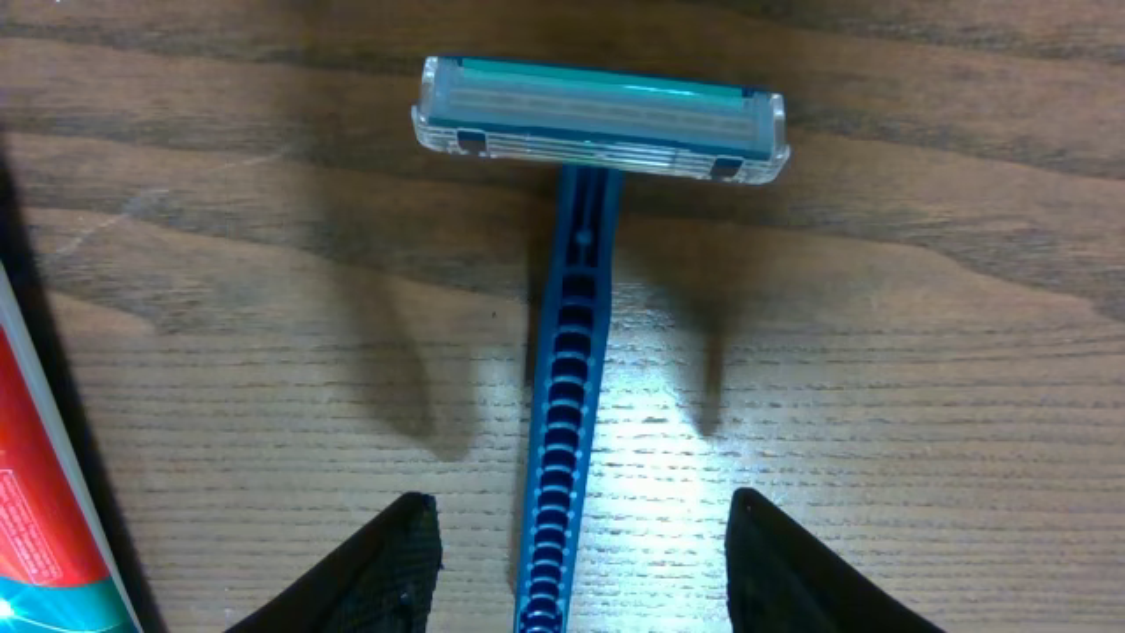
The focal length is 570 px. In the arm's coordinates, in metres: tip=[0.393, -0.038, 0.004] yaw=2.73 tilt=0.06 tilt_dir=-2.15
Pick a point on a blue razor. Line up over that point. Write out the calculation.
Blue razor: at (566, 352)
Going straight down, the gripper lands at: (561, 496)
Offset right in the image ~ 0.001 m
Offset up in the image ~ 0.029 m
Image right, in the arm's axes = (cos(yaw), sin(yaw)) = (cos(2.73), sin(2.73)) = (-0.916, 0.400)
Image up, in the arm's axes = (-sin(yaw), cos(yaw)) = (-0.400, -0.916)
Move = offset right * image right + offset up * image up = 0.001 * (-0.916, 0.400) + 0.029 * (-0.400, -0.916) = (-0.013, -0.026) m
Goal = tip + move = (0.393, -0.038) + (-0.013, -0.026) = (0.380, -0.064) m
Length of the move = sqrt((-0.013)**2 + (-0.026)**2) = 0.029 m
Lined up to begin with (within 0.02 m)? 0.029 >= 0.02, so no
